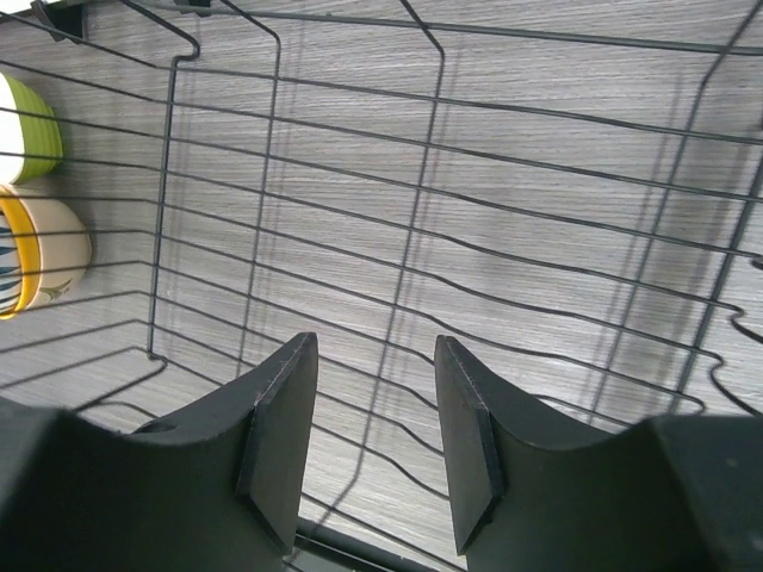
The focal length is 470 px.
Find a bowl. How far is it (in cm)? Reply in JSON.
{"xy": [25, 134], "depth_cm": 40.1}
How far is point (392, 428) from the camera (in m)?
0.348
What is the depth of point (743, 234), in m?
0.243
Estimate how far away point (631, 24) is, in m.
0.248
